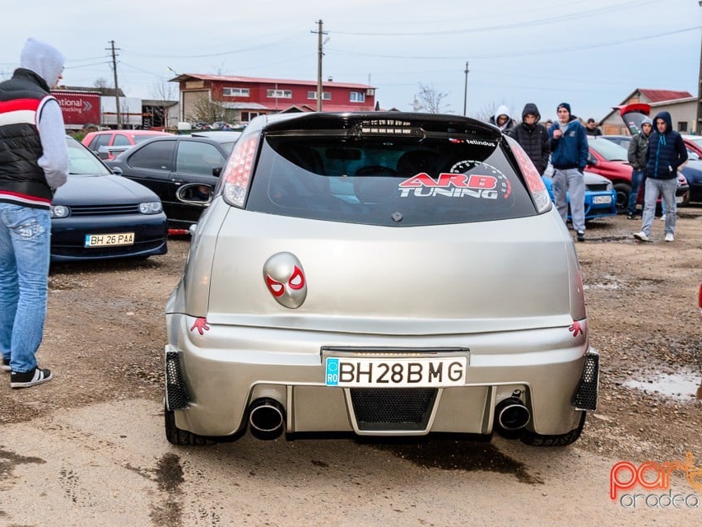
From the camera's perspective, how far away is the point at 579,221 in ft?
38.1

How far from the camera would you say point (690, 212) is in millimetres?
16575

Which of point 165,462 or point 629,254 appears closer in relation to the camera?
point 165,462

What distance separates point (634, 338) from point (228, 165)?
3.83 meters

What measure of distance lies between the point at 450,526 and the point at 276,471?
84 cm

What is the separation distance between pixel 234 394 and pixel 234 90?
254ft

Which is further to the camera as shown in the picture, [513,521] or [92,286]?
[92,286]

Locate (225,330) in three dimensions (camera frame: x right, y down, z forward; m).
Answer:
(-0.47, 0.25, 3.03)

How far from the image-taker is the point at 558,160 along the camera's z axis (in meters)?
11.4

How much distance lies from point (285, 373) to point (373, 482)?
2.32 feet

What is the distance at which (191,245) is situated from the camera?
3459mm

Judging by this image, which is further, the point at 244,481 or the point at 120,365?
the point at 120,365

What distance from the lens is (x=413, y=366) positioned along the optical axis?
9.65 feet

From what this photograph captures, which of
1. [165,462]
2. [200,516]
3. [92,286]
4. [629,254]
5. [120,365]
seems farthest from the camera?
[629,254]

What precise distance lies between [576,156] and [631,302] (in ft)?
14.4

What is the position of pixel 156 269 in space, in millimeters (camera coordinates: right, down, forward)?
(-2057, 65, 8603)

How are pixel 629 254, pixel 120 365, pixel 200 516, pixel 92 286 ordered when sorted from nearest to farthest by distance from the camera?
1. pixel 200 516
2. pixel 120 365
3. pixel 92 286
4. pixel 629 254

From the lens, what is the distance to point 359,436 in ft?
10.2

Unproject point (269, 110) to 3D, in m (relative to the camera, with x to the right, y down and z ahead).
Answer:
(-7.55, -14.15, 75.32)

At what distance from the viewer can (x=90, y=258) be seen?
319 inches

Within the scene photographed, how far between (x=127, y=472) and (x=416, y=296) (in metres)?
1.41

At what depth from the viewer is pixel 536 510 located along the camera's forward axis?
10.1ft

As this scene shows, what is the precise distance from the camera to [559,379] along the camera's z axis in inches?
121
